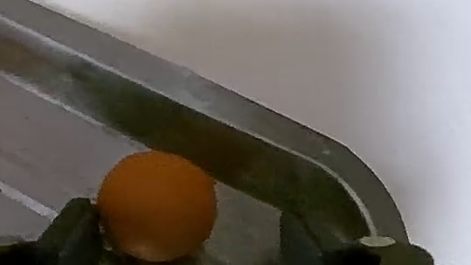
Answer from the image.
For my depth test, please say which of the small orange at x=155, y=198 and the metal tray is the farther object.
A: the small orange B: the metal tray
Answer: B
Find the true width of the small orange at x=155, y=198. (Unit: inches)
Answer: 1.2 in
